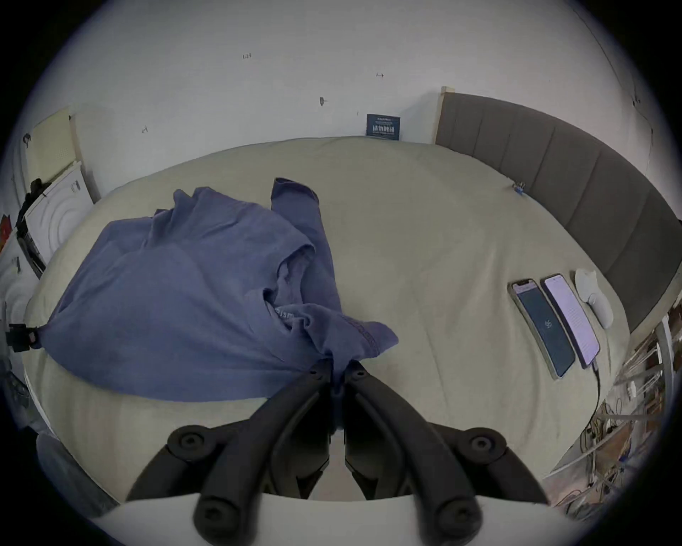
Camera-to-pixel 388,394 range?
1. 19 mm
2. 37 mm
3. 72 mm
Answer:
3
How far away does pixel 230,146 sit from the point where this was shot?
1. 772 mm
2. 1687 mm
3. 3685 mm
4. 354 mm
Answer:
1
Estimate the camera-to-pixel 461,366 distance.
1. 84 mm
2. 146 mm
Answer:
2
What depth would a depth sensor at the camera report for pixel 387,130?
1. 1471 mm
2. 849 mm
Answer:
2
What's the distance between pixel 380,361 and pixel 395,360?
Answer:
13 mm
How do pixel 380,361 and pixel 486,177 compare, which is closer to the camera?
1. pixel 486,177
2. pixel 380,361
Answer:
2
